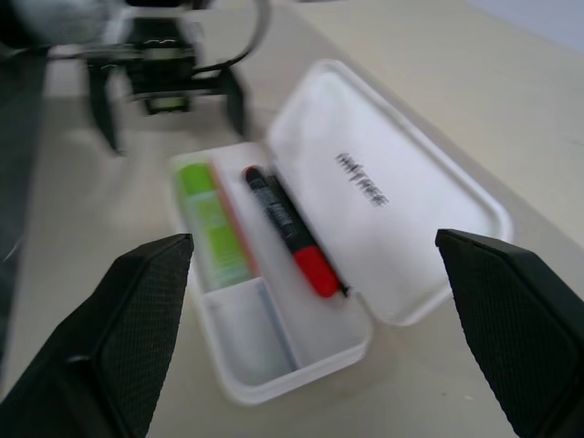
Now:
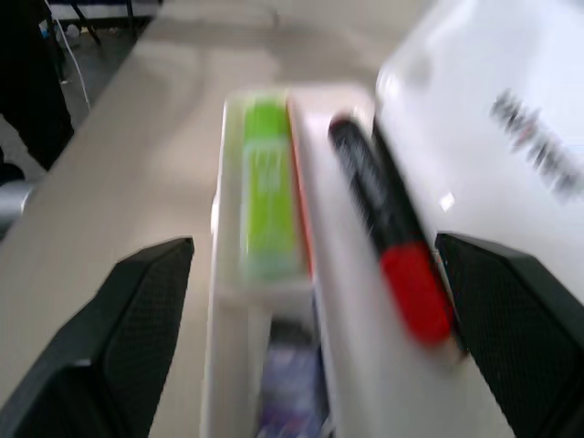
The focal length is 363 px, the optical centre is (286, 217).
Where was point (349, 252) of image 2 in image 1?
[277, 255]
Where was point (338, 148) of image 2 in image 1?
[252, 190]
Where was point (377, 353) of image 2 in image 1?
[308, 305]
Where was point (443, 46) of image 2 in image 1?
[303, 119]
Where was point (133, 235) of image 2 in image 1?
hidden
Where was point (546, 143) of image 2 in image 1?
[366, 180]
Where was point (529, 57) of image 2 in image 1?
[349, 132]
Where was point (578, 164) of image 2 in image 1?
[379, 189]
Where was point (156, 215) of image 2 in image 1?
hidden
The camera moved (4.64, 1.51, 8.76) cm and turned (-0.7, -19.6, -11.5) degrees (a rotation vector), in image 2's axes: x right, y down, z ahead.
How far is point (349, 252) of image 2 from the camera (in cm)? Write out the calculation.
In image 1: (277, 255)
Lens distortion: small
With the camera's turn undone = (277, 255) rotated by (0.7, 19.6, 11.5) degrees = (397, 262)
Disparity in x = 397 - 349 = 48 px
Pixels from centre = 397 - 286 = 111 px
Depth = (focal length · move right - pixels from centre · move ahead) / disparity = (363 · 4.64 - 111 · 8.76) / 48 = (1684.32 - 972.36) / 48 = 711.96 / 48 = 14.8 cm
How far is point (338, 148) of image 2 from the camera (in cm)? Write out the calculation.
In image 1: (252, 190)
Lens distortion: small
With the camera's turn undone = (252, 190) rotated by (0.7, 19.6, 11.5) degrees = (384, 191)
Disparity in x = 384 - 338 = 46 px
Pixels from centre = 384 - 286 = 98 px
Depth = (focal length · move right - pixels from centre · move ahead) / disparity = (363 · 4.64 - 98 · 8.76) / 46 = (1684.32 - 858.48) / 46 = 825.84 / 46 = 18.0 cm
